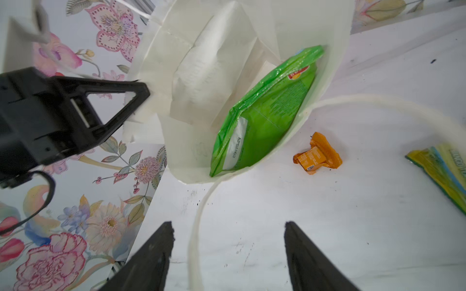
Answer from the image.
Should a planner that only sees the left half of the picture be able to grasp the small orange sachet located at (321, 156)?
No
In an upside-down mirrored copy of this picture, flipped only top to bottom, which half holds the small orange sachet located at (321, 156): left or right?
Right
